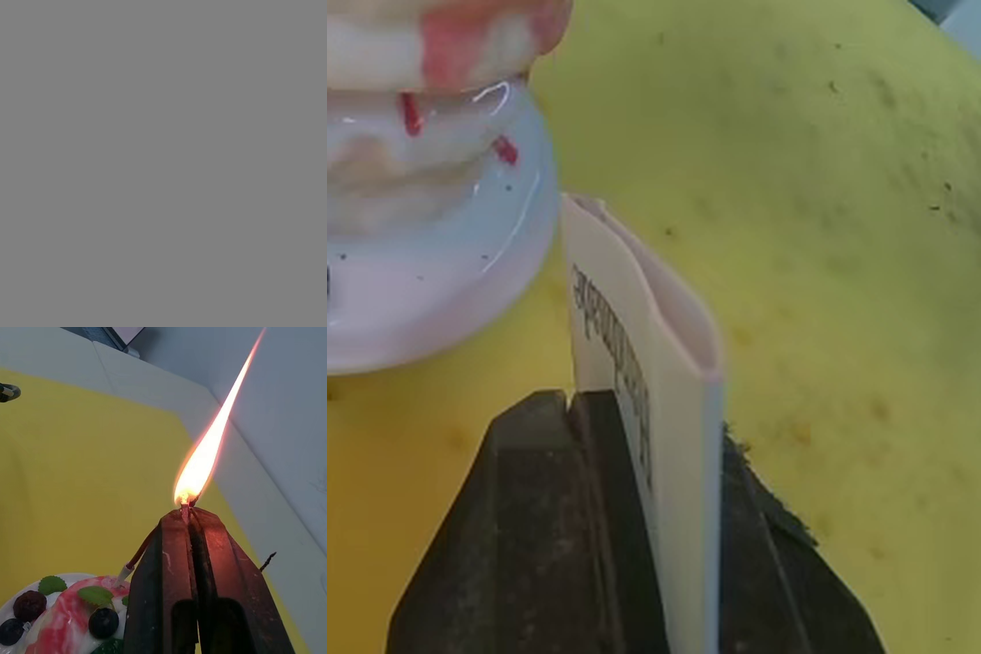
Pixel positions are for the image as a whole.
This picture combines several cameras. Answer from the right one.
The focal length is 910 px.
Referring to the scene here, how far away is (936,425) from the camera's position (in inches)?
9.01

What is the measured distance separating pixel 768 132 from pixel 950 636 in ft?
0.485

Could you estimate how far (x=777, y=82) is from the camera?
0.297m

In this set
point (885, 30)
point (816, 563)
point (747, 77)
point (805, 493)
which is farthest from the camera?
point (885, 30)

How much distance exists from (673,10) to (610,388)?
8.99 inches

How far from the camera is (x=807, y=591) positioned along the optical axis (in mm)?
70

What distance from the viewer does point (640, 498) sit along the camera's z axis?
7.1cm

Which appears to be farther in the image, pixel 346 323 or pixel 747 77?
pixel 747 77

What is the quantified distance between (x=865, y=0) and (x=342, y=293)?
320mm

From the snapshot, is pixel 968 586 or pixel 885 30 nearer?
pixel 968 586

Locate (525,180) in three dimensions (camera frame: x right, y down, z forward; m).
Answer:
(-0.024, -0.028, 0.172)

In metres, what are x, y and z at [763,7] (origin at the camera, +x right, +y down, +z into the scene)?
(0.037, -0.111, 0.327)

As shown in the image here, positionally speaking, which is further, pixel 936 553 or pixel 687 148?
pixel 687 148

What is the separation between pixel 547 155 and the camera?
0.181 meters

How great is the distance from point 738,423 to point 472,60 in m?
0.095

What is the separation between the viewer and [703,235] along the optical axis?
22.0 cm

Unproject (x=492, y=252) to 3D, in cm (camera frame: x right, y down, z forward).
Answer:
(-2.8, -1.3, 15.5)

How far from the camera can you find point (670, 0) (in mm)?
290

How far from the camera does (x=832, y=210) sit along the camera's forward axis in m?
0.265

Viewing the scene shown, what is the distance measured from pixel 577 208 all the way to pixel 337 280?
4.9 centimetres

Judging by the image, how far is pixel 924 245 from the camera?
0.286 metres

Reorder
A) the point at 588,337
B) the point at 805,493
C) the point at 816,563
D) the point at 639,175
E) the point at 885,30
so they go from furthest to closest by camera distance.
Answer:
the point at 885,30, the point at 639,175, the point at 805,493, the point at 588,337, the point at 816,563
